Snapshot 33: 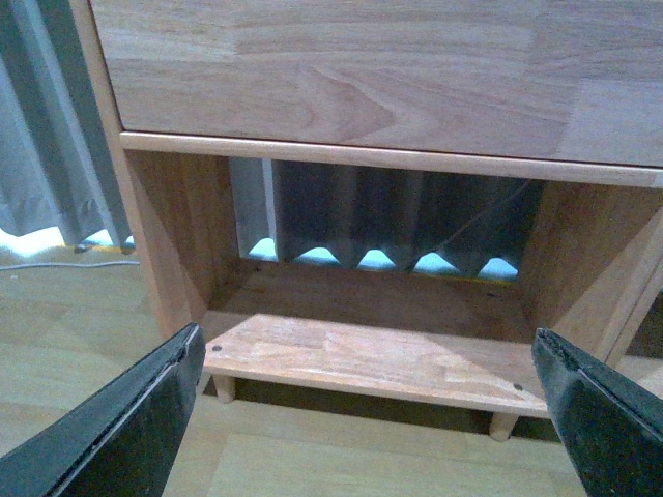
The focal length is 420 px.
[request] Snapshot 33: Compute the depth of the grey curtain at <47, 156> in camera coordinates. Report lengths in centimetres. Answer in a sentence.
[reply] Along the camera's viewing axis, the grey curtain at <47, 156> is 92.5 centimetres out.
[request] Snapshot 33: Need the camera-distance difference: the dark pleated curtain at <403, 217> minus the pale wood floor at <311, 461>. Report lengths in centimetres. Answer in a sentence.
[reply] Relative to the pale wood floor at <311, 461>, the dark pleated curtain at <403, 217> is further back by 19.5 centimetres.
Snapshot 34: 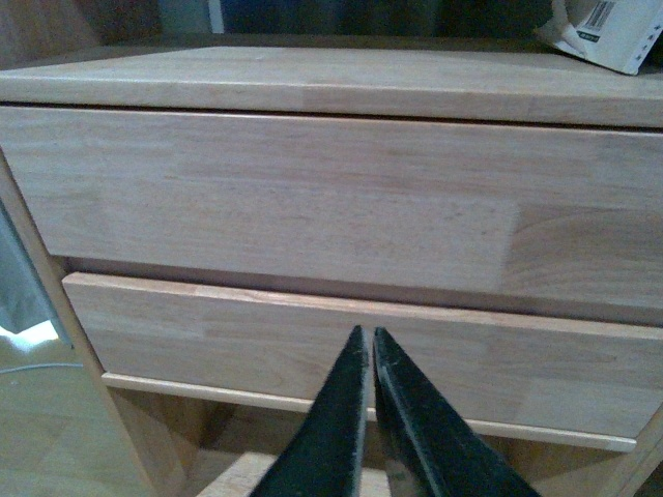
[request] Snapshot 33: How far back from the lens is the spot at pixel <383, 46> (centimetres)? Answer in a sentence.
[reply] From the lens, the spot at pixel <383, 46> is about 33.1 centimetres away.
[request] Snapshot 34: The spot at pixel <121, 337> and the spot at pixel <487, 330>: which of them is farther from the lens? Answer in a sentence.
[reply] Out of the spot at pixel <121, 337> and the spot at pixel <487, 330>, the one further from the camera is the spot at pixel <121, 337>.
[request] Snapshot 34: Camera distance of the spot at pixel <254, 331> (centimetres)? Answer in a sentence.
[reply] Relative to the camera, the spot at pixel <254, 331> sits at a depth of 38.0 centimetres.
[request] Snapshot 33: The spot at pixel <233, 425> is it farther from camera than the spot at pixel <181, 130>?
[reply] yes
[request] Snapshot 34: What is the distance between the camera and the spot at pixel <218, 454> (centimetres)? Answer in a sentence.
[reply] Relative to the camera, the spot at pixel <218, 454> sits at a depth of 75.2 centimetres.
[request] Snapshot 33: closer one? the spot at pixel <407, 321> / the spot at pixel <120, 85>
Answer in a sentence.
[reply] Between the spot at pixel <407, 321> and the spot at pixel <120, 85>, the one more in the foreground is the spot at pixel <120, 85>.
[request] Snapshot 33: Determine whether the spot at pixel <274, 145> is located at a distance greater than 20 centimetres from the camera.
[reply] yes
